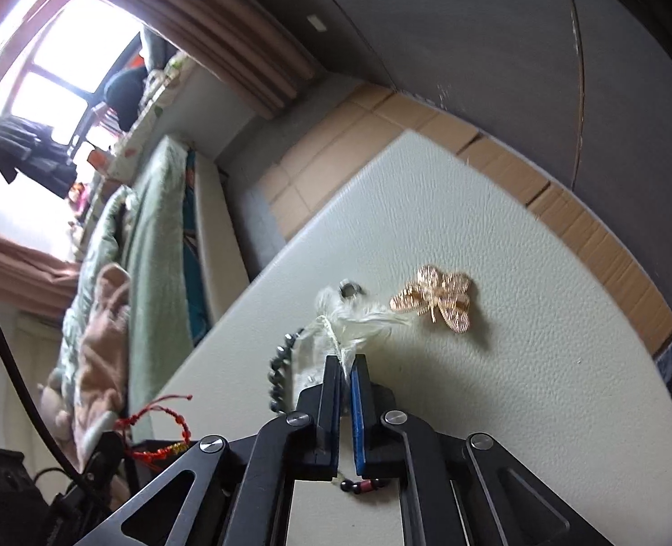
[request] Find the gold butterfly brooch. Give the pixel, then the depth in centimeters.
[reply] (x=442, y=299), 12 cm
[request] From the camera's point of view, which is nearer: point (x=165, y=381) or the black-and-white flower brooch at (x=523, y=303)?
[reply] Not in frame
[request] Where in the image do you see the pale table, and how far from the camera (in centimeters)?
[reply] (x=518, y=389), 9 cm
